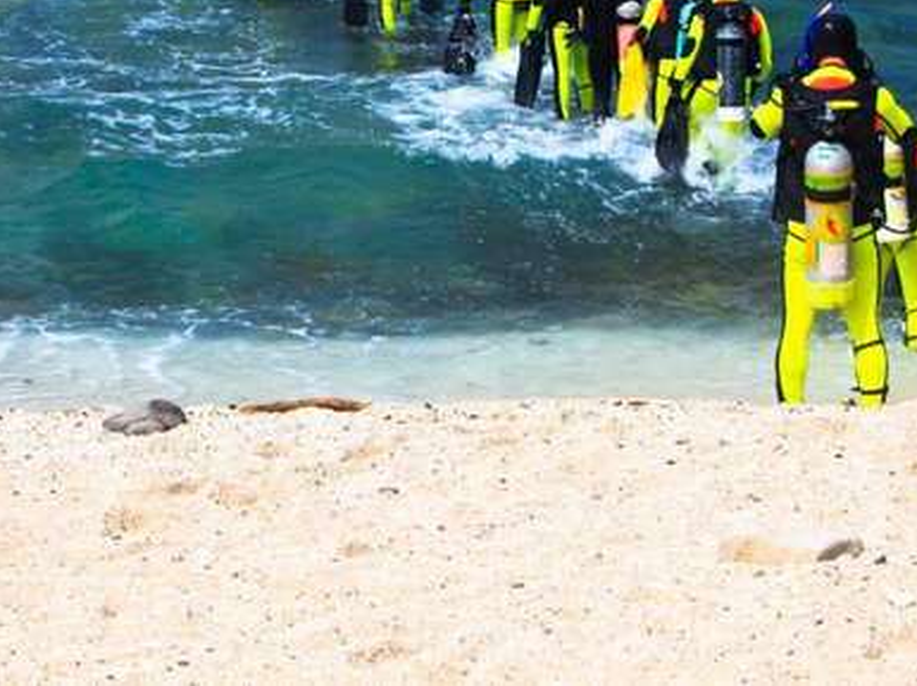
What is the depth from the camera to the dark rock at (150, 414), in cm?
818.8
